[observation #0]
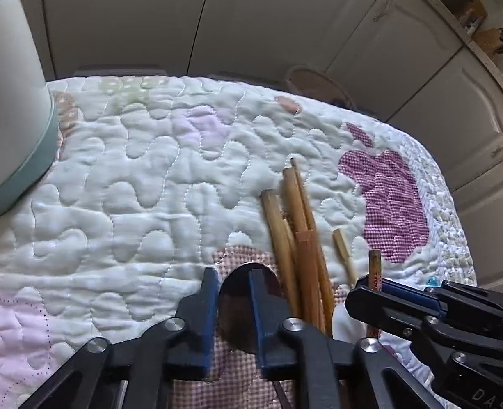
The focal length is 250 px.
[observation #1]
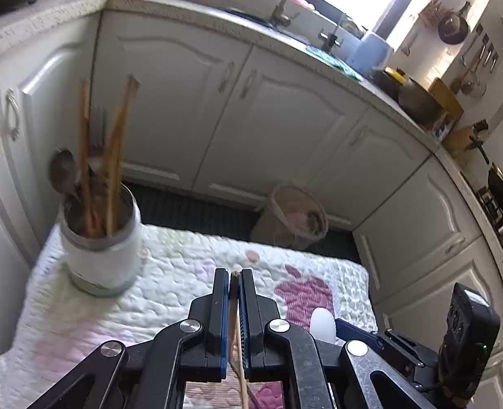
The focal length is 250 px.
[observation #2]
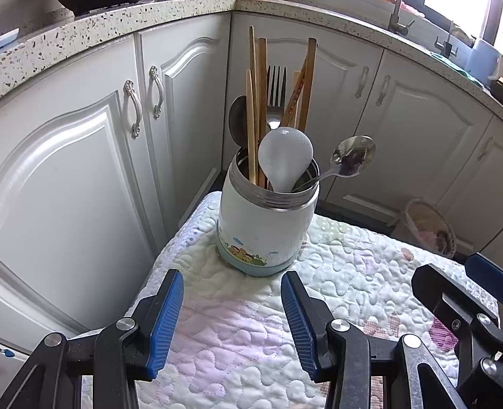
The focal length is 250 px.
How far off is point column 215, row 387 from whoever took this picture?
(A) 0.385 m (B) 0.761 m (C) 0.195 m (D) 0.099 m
C
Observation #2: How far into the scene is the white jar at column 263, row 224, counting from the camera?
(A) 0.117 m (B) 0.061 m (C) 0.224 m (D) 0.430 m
C
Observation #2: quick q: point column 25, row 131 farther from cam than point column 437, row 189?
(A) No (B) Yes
A
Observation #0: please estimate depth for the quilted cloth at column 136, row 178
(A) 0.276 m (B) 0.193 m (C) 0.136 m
C
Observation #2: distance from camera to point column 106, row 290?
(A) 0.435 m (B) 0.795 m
A
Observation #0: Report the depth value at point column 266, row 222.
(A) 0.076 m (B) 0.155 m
B
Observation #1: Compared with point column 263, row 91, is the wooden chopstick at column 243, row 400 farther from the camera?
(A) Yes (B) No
B
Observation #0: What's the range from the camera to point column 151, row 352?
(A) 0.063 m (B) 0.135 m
A
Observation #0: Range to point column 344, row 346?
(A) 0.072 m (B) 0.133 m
A
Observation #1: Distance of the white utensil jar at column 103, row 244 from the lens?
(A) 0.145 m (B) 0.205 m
B
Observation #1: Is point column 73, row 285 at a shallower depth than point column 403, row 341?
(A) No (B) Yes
A
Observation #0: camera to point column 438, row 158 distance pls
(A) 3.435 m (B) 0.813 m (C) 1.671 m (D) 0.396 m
B
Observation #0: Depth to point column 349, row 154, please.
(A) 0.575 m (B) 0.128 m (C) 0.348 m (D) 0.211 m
D
